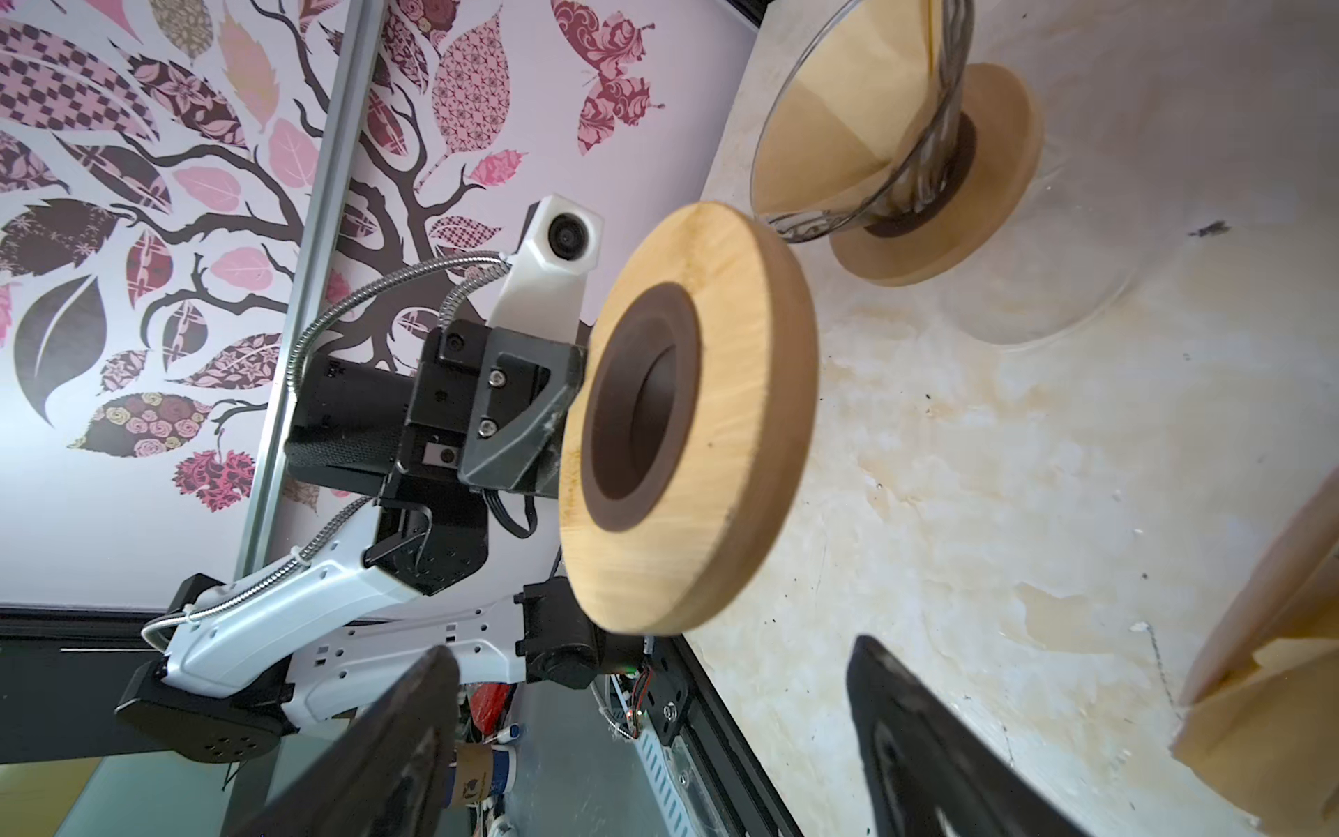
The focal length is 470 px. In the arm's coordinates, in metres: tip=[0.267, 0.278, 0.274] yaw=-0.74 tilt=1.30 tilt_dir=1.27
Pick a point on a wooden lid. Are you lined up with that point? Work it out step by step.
Wooden lid: at (732, 263)
Going straight down, the gripper lands at: (1129, 698)
Gap right in the picture ~ 0.045 m, after correcting for the viewing angle (in raw pixels, the point is left of the landing spot)
Gap up in the picture ~ 0.063 m
Picture right, in the arm's axes = (cos(yaw), sin(yaw)) = (cos(-0.74), sin(-0.74)) = (0.738, -0.674)
Picture up, in the arm's axes = (-sin(yaw), cos(yaw)) = (0.674, 0.738)
Move = gap right * picture right + gap up * picture up = 0.045 * (0.738, -0.674) + 0.063 * (0.674, 0.738) = (0.076, 0.016) m
New position = tip + move = (0.267, 0.278) + (0.076, 0.016) = (0.343, 0.294) m
Distance to move = sqrt(0.076**2 + 0.016**2) = 0.078 m
Lined up (within 0.02 m)? 0.078 >= 0.02, so no
